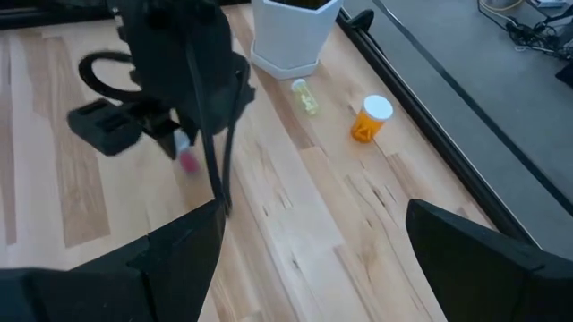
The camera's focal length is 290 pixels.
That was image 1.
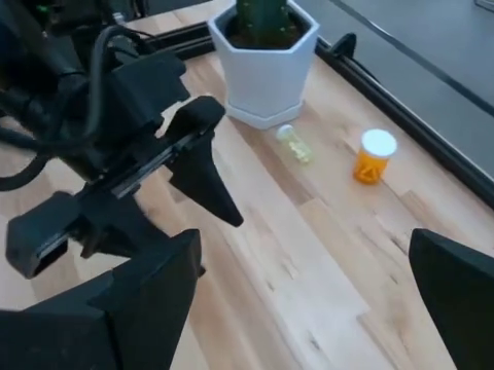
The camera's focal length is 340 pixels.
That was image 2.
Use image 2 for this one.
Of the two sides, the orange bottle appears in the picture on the right.
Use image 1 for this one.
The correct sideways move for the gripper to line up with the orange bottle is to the right.
